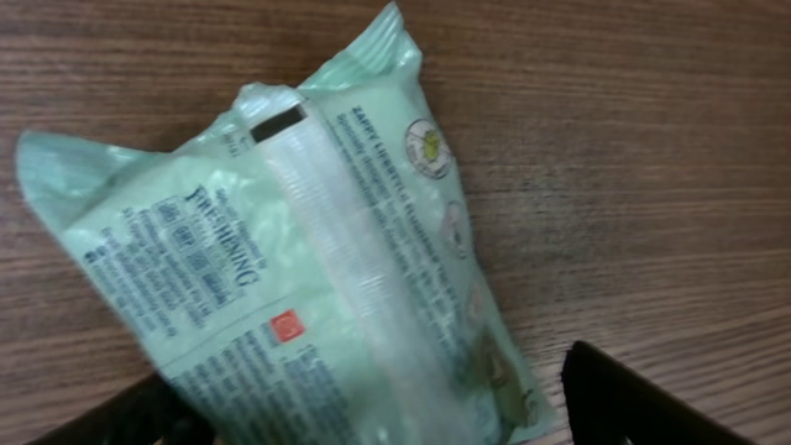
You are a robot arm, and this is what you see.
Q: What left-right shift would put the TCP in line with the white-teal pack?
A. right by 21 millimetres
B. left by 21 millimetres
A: B
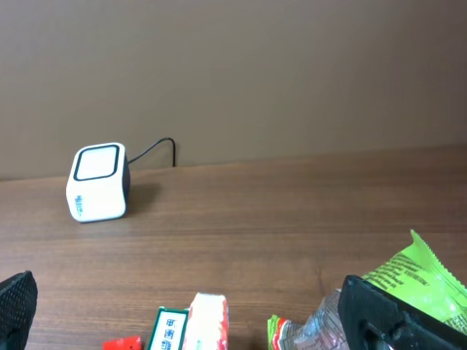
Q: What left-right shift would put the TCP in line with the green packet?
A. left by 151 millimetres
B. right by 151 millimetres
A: B
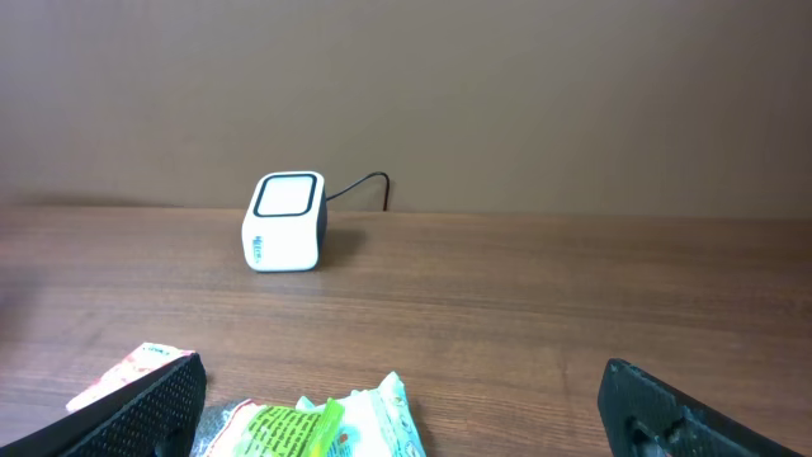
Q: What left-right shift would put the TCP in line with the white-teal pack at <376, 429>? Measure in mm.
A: left by 17 millimetres
